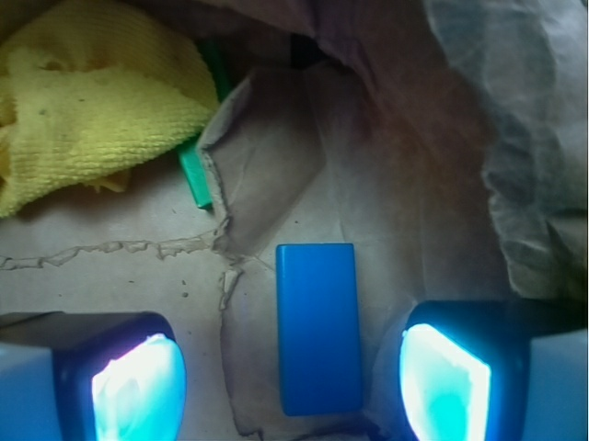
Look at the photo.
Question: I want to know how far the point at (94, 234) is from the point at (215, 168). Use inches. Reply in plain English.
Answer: The Euclidean distance from the point at (94, 234) to the point at (215, 168) measures 2.5 inches.

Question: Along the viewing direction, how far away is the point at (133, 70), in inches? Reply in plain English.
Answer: The estimated depth of the point at (133, 70) from the camera is 4.2 inches.

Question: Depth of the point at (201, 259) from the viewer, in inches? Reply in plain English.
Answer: The point at (201, 259) appears at a camera distance of 5.1 inches.

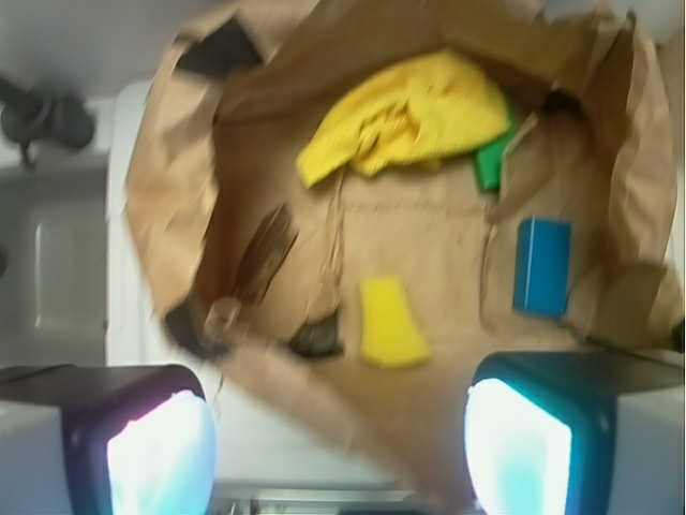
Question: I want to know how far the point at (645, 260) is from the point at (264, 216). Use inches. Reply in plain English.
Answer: The Euclidean distance from the point at (645, 260) to the point at (264, 216) measures 8.6 inches.

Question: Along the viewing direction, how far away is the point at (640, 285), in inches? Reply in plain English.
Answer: The estimated depth of the point at (640, 285) from the camera is 5.9 inches.

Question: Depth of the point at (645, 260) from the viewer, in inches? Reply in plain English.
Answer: The point at (645, 260) appears at a camera distance of 5.7 inches.

